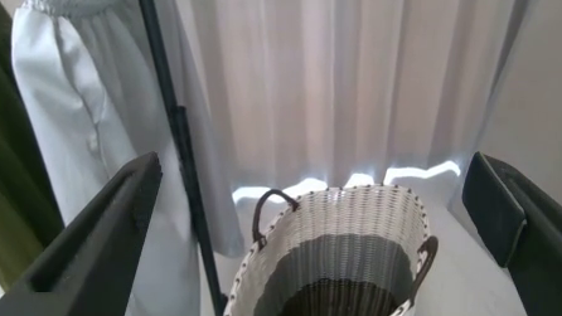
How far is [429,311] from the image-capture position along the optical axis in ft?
3.81

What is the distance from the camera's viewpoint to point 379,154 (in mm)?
1634

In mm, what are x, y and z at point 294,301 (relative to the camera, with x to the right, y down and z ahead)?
(35, 364, 1014)

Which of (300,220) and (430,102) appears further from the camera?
(430,102)

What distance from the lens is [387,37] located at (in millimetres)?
1339

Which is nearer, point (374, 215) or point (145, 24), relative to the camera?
point (145, 24)

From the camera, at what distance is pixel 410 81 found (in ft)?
4.79

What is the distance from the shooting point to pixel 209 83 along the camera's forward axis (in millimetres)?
1333

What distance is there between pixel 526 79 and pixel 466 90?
0.34 meters

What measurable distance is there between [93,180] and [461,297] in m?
1.12

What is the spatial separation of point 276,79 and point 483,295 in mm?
944

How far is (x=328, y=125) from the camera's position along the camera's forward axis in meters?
1.52

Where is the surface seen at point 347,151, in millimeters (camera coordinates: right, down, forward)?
(261, -24, 1597)

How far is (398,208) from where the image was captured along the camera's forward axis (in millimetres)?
953

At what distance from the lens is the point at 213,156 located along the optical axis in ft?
2.44

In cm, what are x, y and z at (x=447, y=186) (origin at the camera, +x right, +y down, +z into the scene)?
(67.2, 11.7, 162.0)

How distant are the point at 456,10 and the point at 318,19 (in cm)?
46.8

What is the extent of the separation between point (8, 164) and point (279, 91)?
0.95 metres

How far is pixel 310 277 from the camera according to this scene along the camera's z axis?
3.445 ft

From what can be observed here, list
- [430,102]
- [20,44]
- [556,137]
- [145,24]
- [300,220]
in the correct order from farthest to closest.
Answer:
[430,102] > [556,137] > [300,220] > [145,24] > [20,44]

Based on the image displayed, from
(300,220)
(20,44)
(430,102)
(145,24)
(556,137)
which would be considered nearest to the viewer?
(20,44)

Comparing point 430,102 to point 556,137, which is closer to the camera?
point 556,137

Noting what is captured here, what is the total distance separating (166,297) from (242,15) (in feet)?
3.02
